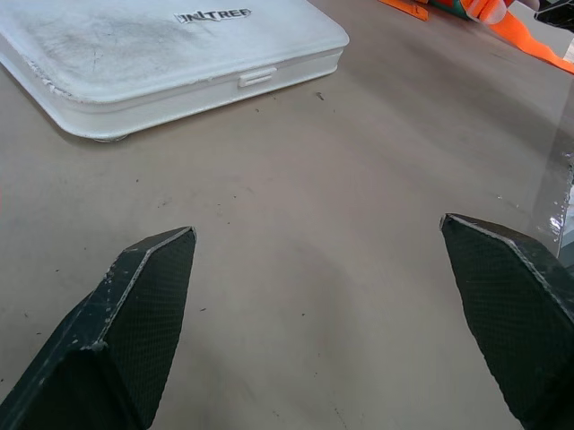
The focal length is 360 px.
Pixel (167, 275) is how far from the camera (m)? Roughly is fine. 0.08 m.
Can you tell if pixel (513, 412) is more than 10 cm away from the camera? No.
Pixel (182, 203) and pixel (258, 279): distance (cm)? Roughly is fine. 4 cm.
